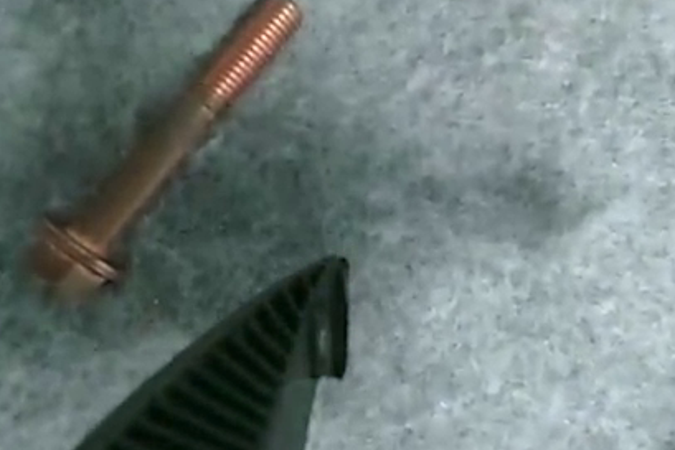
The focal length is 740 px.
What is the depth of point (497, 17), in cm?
16.7
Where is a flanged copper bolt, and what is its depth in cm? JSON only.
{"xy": [78, 248], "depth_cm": 14.3}
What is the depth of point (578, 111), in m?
0.16
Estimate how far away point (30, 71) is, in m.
0.16
